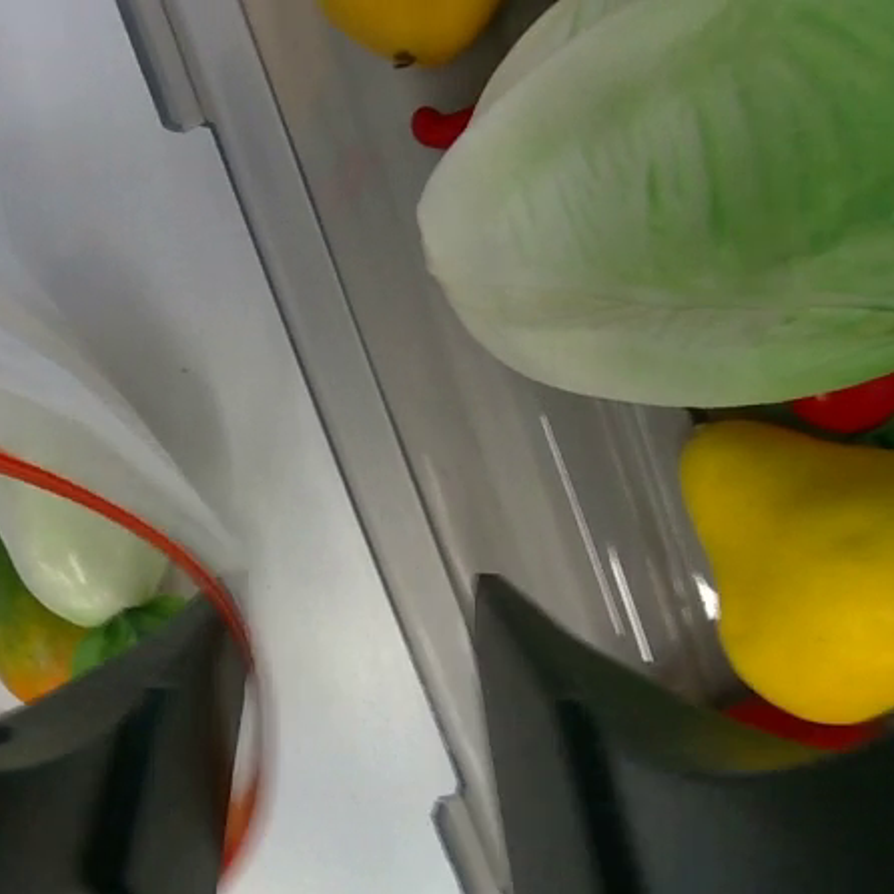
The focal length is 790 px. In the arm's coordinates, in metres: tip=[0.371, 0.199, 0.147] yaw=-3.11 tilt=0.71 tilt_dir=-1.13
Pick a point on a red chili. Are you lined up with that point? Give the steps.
Red chili: pixel (433, 129)
Where the gripper would land if lowered vertically: (430, 522)
Offset right in the picture ≈ -0.017 m
Offset up in the picture ≈ 0.106 m
Picture right, in the arm's axes = (cos(yaw), sin(yaw)) = (cos(-3.11), sin(-3.11)) = (-1.000, -0.032)
Picture up, in the arm's axes = (-sin(yaw), cos(yaw)) = (0.032, -1.000)
Move = offset right · picture right + offset up · picture up = -0.017 · (-1.000, -0.032) + 0.106 · (0.032, -1.000) = (0.020, -0.105) m
Goal = tip + move = (0.371, 0.199) + (0.020, -0.105) = (0.391, 0.094) m
Distance to move = √(0.020² + (-0.105)²) = 0.107 m
Lined up (within 0.02 m)? 0.107 ≥ 0.02, so no
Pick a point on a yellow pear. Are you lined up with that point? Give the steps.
Yellow pear: pixel (856, 556)
Where the gripper would land if lowered vertically: (430, 522)
Offset right in the picture ≈ 0.099 m
Offset up in the picture ≈ -0.006 m
Picture right, in the arm's axes = (cos(yaw), sin(yaw)) = (cos(-3.11), sin(-3.11)) = (-1.000, -0.032)
Picture up, in the arm's axes = (-sin(yaw), cos(yaw)) = (0.032, -1.000)
Move = offset right · picture right + offset up · picture up = 0.099 · (-1.000, -0.032) + (-0.006) · (0.032, -1.000) = (-0.099, 0.003) m
Goal = tip + move = (0.371, 0.199) + (-0.099, 0.003) = (0.272, 0.202) m
Distance to move = √((-0.099)² + 0.003²) = 0.099 m
Lined up (within 0.02 m)? 0.099 ≥ 0.02, so no
